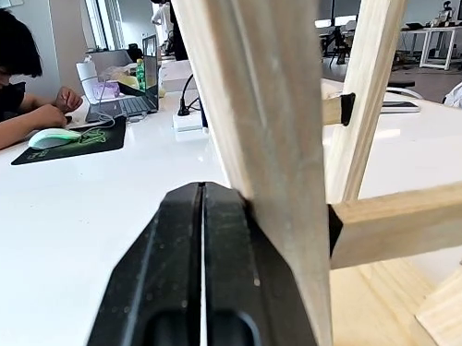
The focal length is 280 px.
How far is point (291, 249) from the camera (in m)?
0.08
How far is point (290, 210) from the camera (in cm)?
8.0
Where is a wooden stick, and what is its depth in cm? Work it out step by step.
Position in the image: (421, 220)
Edges: (404, 191), (415, 253)
Apparent size = √((415 − 404)² + (253 − 191)²) = 63 px
True size ≈ 2.4 cm
Depth = focal length × true size / apparent size = 280 × 2.4 / 63 = 10.7 cm
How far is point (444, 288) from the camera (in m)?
0.18
